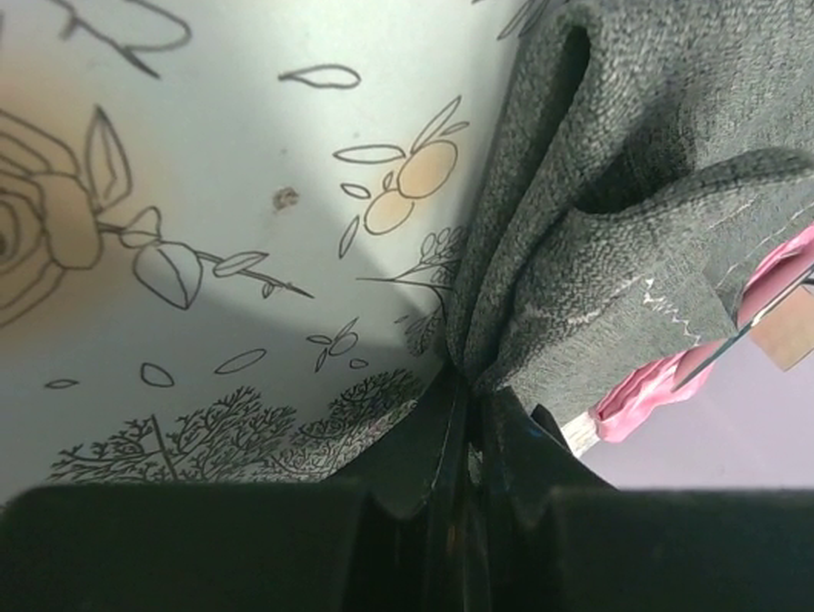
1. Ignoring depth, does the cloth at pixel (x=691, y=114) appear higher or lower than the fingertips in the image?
higher
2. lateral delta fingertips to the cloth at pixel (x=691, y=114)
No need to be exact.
3 centimeters to the right
